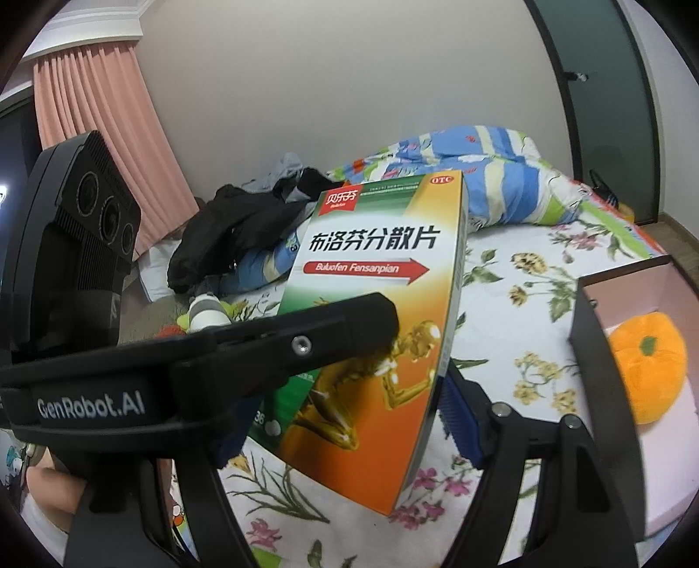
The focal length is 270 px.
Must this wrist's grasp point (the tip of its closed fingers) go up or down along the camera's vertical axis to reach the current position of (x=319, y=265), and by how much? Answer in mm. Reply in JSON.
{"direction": "up", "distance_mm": 45}

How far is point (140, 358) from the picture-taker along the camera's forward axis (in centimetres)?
3.5

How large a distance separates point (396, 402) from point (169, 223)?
5.197 ft

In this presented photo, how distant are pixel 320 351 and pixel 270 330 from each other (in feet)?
0.051

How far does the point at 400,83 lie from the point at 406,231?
48.47 inches

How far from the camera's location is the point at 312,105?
1071 mm

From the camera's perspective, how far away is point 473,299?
46.3cm

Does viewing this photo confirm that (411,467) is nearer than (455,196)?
Yes

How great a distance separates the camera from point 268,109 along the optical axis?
3.631 feet

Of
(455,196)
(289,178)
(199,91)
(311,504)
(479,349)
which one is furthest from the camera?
(199,91)

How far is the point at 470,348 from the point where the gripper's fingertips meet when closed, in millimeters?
318

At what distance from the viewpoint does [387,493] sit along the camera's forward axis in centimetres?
7.0

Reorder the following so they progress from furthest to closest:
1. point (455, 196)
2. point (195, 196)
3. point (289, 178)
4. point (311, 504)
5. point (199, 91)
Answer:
point (195, 196), point (199, 91), point (289, 178), point (311, 504), point (455, 196)

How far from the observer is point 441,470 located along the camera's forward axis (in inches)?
9.75

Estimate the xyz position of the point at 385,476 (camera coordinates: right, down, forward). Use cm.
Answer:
(1.2, 6.5, 7.3)

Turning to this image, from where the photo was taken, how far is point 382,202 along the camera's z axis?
0.405ft

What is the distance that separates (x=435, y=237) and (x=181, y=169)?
1836 mm

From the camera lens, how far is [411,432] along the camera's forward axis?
0.077m

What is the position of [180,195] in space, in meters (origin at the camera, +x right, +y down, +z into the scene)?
(-1.043, -0.541, 1.327)

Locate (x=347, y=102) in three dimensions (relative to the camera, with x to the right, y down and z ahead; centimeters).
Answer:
(-1.6, -84.6, 104.1)

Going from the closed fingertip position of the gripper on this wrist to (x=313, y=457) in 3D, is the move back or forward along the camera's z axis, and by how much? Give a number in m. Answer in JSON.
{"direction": "back", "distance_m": 0.039}

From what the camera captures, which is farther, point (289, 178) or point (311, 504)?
point (289, 178)

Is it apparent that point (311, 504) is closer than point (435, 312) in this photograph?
No

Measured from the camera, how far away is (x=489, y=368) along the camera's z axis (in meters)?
0.337

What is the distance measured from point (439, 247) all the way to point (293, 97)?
4.429 feet

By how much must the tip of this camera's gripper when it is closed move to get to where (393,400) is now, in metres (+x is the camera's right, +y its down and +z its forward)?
(0.013, 0.003, -0.045)
